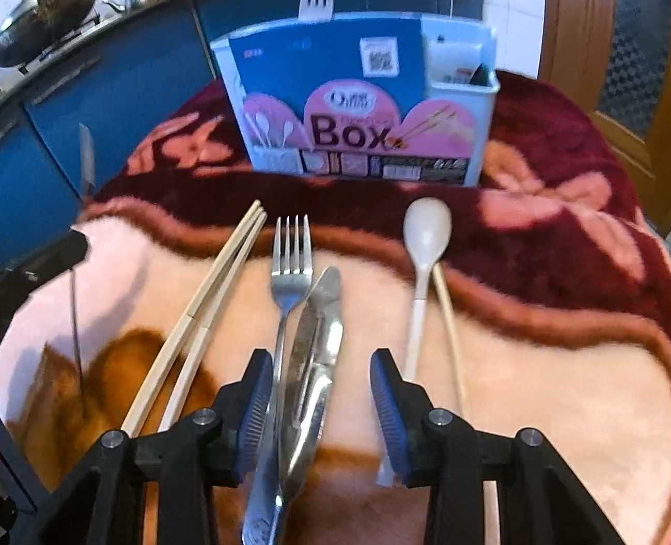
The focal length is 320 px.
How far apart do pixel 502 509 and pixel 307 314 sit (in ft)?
0.407

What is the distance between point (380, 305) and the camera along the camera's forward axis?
0.161 m

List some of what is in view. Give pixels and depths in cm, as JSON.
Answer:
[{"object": "knife", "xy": [314, 347], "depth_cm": 14.7}, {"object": "blanket-covered table", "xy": [551, 358], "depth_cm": 13.0}, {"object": "pale spoon", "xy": [425, 249], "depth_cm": 16.9}, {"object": "single thin stick", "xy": [448, 322], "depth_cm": 14.9}]

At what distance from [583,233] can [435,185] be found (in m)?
0.116

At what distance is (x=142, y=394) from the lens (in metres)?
0.138

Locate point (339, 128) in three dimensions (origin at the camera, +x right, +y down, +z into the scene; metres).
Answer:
(0.003, -0.094, 0.193)

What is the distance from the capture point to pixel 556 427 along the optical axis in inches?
4.30

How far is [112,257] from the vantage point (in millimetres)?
211

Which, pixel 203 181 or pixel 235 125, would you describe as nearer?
pixel 203 181

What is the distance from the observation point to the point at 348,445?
0.122m

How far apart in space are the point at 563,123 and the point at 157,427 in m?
0.452

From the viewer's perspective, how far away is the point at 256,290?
17.6 centimetres

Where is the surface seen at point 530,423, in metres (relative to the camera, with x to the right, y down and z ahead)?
(0.091, 0.069, 0.114)

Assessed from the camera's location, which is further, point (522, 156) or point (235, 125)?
point (235, 125)

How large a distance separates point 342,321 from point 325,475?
0.074 meters

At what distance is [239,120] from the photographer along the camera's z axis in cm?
21.6

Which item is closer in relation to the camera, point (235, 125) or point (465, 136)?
point (465, 136)

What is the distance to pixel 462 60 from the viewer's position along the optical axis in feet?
0.594
